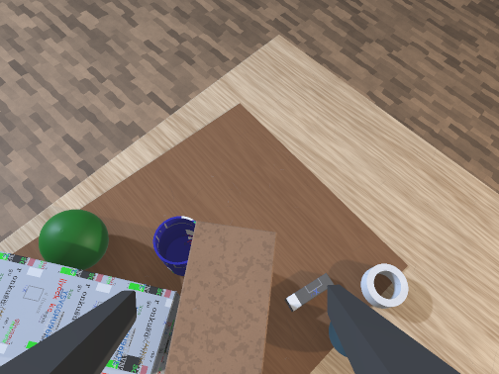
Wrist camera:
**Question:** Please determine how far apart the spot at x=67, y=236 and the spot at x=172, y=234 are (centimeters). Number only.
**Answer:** 10

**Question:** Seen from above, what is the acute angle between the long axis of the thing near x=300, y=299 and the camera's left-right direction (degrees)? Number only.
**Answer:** 31

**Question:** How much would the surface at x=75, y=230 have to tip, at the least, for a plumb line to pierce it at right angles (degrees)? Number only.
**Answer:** 22

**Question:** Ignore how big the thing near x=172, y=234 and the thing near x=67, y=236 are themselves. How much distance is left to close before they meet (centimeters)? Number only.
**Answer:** 6

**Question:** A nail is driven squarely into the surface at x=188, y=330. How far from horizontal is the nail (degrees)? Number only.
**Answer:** 90

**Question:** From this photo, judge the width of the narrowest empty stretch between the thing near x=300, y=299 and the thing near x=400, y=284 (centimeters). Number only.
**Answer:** 4

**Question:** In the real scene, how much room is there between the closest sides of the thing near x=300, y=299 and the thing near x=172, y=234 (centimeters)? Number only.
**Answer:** 10

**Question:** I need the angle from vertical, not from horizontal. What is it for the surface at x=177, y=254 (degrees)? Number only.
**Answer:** 90

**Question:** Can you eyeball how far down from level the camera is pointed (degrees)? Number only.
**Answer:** 65

